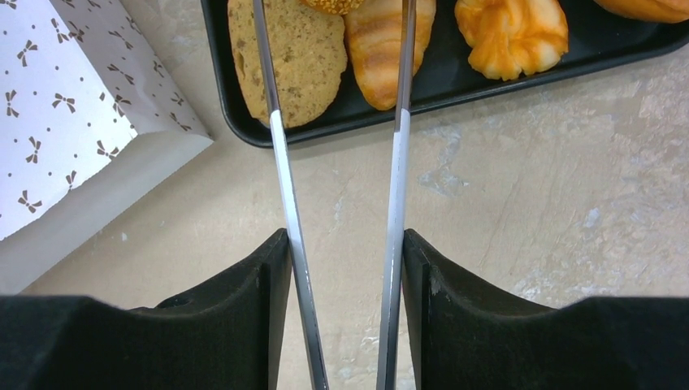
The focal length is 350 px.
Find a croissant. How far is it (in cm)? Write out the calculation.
Position in the image: (515, 30)
Edge pixels: (465, 40), (568, 40)
Size in the image = 568 − 465 = 103 px
Actual size ≈ 6.8 cm
Depth = focal length × actual size / size in the image = 350 × 6.8 / 103 = 23.1 cm
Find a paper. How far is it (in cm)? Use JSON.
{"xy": [89, 91], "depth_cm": 21.7}
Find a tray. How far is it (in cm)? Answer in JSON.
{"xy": [613, 41], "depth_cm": 25.0}
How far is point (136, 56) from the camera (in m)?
0.264
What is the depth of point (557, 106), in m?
0.258
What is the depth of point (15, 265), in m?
0.267
